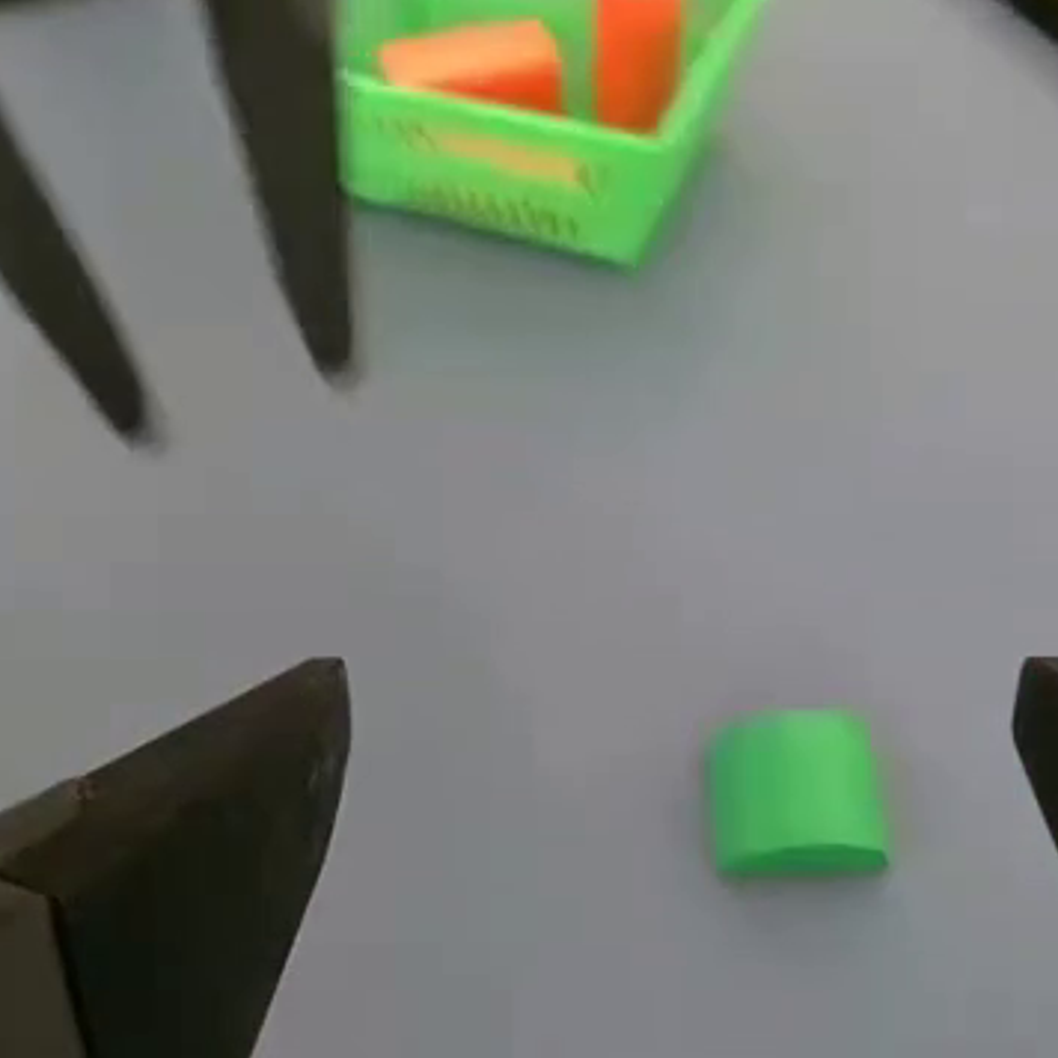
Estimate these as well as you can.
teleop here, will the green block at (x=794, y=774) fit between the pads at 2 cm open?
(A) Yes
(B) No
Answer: (B) No
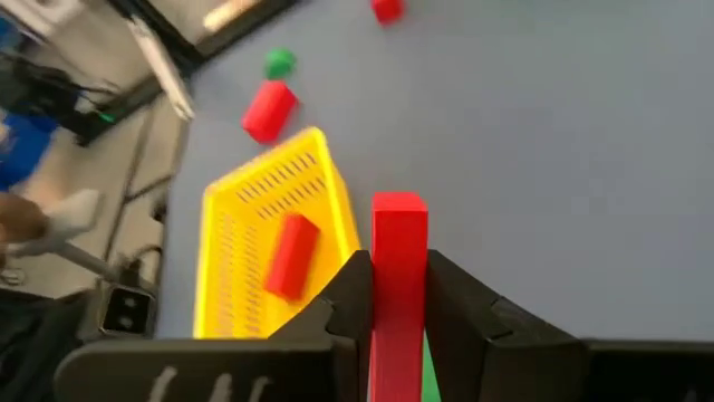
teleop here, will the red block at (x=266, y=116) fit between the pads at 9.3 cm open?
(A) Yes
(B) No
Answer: (A) Yes
